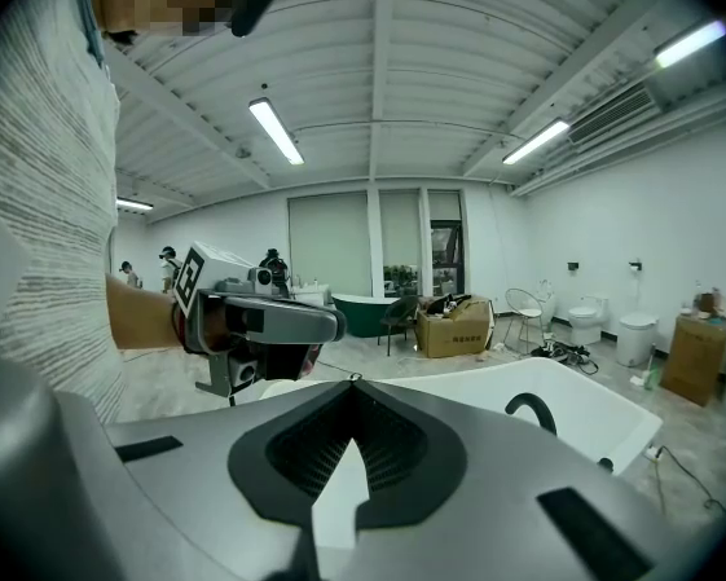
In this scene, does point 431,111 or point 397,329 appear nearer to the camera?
point 431,111

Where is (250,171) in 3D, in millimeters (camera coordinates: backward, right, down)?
(-2489, -1746, -1864)

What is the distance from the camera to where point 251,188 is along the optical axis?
3.219m

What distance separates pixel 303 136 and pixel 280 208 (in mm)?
1684

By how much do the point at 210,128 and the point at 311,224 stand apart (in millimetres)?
2371

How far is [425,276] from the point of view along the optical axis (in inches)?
143.88

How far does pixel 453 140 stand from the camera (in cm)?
227.6

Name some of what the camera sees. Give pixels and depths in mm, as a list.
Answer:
- tub [513,390]: 804 mm

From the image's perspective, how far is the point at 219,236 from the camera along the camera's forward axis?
3526 millimetres

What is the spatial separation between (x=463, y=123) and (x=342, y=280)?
3.192m

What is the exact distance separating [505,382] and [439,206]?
3.589m

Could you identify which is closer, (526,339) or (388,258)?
(526,339)

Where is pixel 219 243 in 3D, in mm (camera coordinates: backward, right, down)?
(-3540, -3081, -998)

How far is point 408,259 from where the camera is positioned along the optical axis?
373.5 cm

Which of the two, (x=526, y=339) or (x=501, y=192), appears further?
(x=501, y=192)

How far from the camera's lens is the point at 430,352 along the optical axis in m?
2.263

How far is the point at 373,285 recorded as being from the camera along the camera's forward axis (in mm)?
3687

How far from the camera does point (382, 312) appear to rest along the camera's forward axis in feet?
9.695
